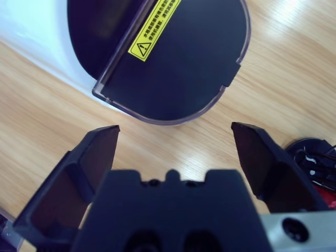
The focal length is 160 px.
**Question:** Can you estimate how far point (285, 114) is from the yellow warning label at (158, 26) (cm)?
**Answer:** 26.0 cm or so.

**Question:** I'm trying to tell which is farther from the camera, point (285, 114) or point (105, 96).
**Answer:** Point (285, 114) is farther.

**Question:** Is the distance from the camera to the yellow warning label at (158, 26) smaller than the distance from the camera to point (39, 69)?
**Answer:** yes

